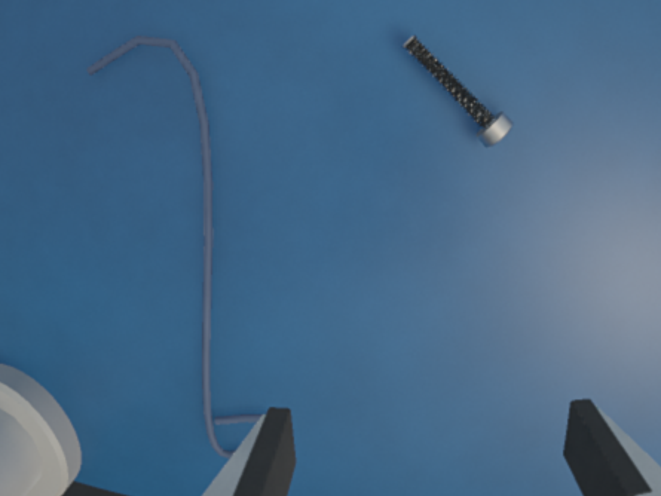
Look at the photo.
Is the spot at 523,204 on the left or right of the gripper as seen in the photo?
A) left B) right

B

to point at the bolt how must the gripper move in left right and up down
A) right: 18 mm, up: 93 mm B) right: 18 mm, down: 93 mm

A

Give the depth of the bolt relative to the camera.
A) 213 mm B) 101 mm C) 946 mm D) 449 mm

A

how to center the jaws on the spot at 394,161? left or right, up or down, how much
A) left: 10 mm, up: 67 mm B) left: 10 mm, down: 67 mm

A

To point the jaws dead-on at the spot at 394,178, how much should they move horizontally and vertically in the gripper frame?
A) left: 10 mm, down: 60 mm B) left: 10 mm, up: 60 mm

B

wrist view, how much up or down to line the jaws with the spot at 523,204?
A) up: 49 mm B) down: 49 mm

A

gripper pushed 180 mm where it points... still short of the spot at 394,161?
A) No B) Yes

A

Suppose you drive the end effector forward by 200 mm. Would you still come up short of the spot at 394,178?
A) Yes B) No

B

